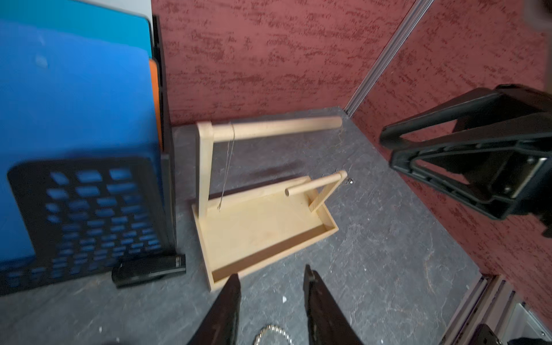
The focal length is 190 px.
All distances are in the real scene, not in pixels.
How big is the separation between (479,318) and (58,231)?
0.847 metres

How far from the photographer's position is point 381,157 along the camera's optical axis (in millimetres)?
752

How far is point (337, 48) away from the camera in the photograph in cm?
60.6

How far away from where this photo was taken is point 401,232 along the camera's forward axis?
57.0 cm

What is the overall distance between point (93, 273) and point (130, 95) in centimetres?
28.7

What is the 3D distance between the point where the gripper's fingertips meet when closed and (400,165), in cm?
12.2

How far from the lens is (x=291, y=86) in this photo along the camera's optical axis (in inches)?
25.26

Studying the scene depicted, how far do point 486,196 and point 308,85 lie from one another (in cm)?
61.9

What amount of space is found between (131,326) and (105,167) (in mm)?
280

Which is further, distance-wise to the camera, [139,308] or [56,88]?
[139,308]

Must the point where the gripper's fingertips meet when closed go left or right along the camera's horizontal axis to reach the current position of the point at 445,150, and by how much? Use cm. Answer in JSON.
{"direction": "right", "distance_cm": 11.7}

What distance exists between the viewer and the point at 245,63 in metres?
0.501

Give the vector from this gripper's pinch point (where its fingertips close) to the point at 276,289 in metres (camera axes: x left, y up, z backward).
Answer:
(-0.005, -0.169, -0.287)

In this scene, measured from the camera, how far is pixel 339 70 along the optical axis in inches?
27.30

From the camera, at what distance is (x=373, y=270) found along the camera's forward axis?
472 mm

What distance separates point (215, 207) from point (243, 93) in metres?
0.328

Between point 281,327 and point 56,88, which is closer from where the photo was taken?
point 56,88

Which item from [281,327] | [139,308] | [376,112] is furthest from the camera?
[376,112]

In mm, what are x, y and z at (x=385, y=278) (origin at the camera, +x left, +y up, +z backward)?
(-271, -244, -472)

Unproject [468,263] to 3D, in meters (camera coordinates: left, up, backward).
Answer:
(-0.588, -0.260, -0.584)

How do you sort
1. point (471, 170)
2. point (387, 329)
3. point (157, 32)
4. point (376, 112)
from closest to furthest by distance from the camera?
point (471, 170), point (157, 32), point (387, 329), point (376, 112)

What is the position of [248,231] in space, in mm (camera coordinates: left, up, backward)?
(56, -124, -427)

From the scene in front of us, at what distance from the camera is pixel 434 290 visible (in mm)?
495

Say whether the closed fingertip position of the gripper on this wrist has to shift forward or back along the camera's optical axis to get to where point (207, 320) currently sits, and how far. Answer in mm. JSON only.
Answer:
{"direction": "back", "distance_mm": 29}

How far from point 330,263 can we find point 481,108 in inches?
15.31

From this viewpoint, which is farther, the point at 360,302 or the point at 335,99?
the point at 335,99

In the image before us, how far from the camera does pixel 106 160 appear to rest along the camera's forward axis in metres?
0.143
